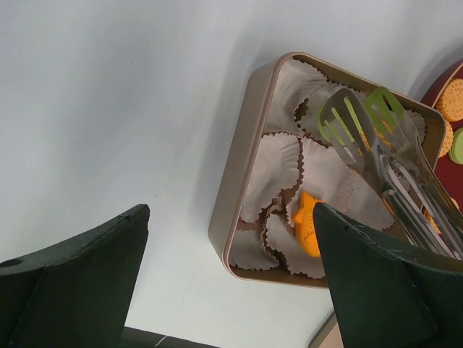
Input: Which way, left or right, is the correct direction to pan the camera to centre the orange cookie seen at [449, 105]? Format: JSON
Output: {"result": "right"}
Input: Sweeping left in the camera image, does the gripper travel toward or away from the orange cookie seen at [449, 105]? Format: JSON
Output: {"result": "away from"}
